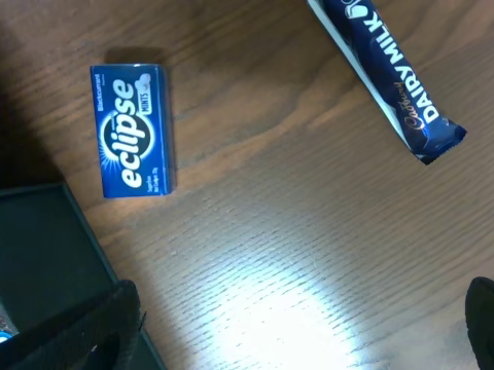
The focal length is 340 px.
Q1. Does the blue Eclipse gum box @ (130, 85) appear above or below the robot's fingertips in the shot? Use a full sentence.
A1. The blue Eclipse gum box @ (130, 85) appears above the robot's fingertips in the shot.

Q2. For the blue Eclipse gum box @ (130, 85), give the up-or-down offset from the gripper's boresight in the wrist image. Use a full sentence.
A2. For the arm to point straight at the blue Eclipse gum box @ (130, 85), its up/down shift in the gripper's own frame is 4.3 cm up.

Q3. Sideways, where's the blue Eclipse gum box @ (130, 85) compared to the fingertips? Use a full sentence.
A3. With respect to the gripper tips, the lateral displacement of the blue Eclipse gum box @ (130, 85) is 9.7 cm left.

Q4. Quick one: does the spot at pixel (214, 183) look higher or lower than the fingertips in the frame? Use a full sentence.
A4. In the frame, the spot at pixel (214, 183) appears higher than the fingertips.

